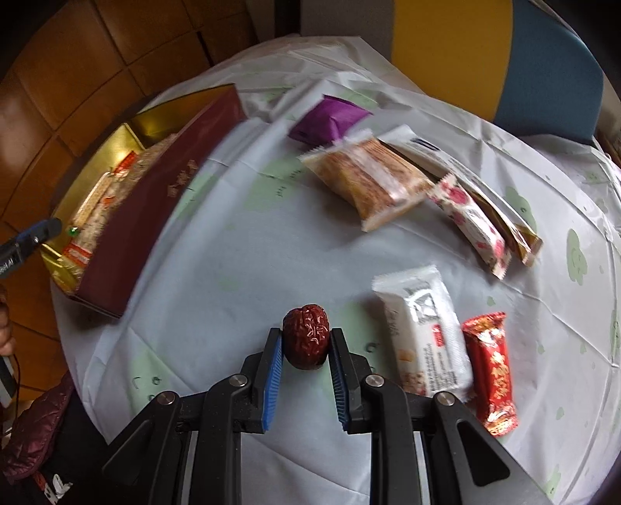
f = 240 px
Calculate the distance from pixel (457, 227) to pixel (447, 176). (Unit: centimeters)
The actual distance between pixel (457, 227) and pixel (447, 176) is close to 3.9 cm.

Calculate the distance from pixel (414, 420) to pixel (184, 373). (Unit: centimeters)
The actual distance between pixel (414, 420) and pixel (184, 373) is close to 13.6 cm.

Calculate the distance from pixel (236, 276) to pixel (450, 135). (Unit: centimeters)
The actual distance between pixel (236, 276) and pixel (450, 135) is close to 25.2 cm.

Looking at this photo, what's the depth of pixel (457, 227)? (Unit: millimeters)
From where the picture was taken, pixel (457, 227) is about 151 mm away.

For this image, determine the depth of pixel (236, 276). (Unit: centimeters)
Looking through the camera, pixel (236, 276) is about 15.6 cm away.

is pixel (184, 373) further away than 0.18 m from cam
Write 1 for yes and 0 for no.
0

